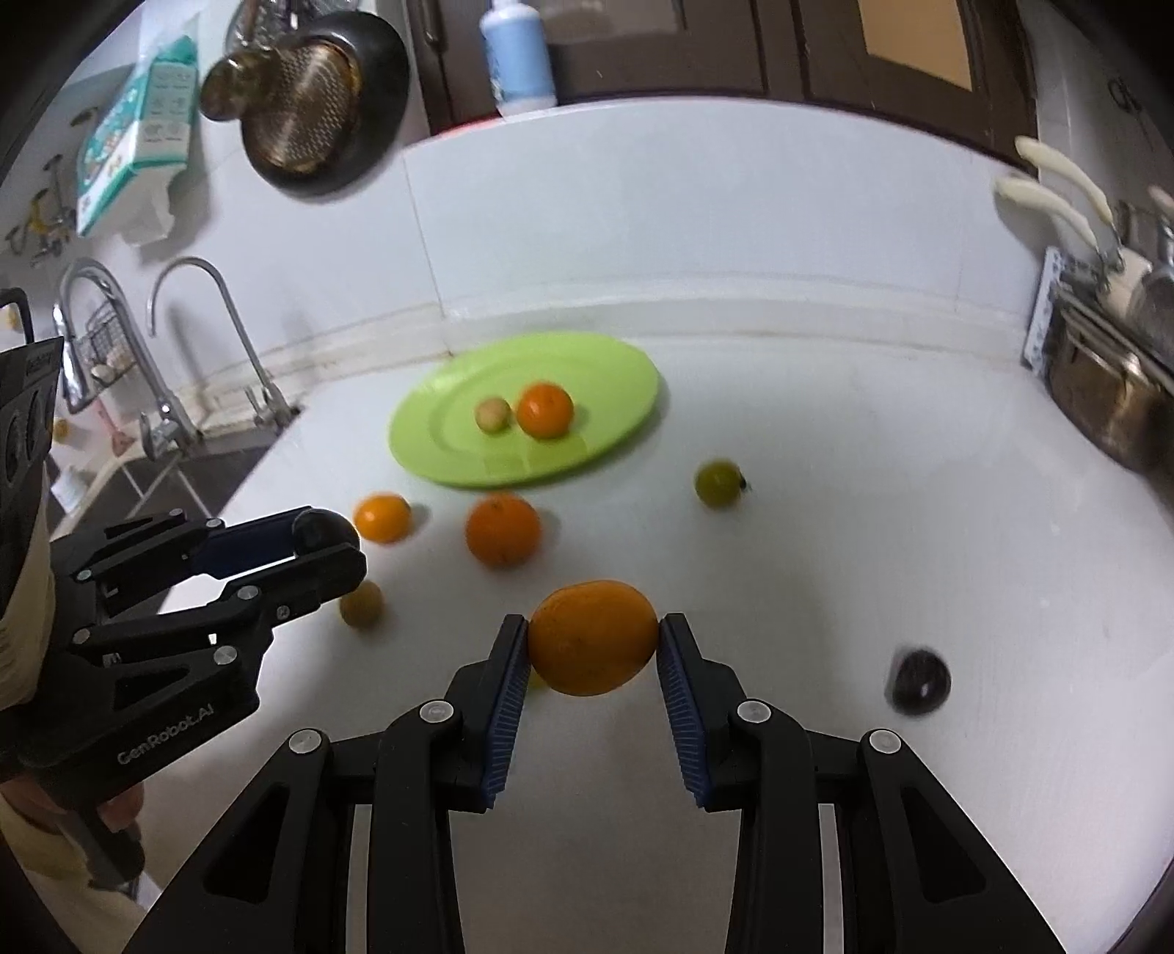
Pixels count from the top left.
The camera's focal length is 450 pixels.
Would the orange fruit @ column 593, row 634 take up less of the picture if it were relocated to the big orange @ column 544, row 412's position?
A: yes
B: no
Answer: A
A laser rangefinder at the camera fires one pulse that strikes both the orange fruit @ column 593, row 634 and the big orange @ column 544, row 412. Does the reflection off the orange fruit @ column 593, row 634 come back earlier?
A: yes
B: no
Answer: A
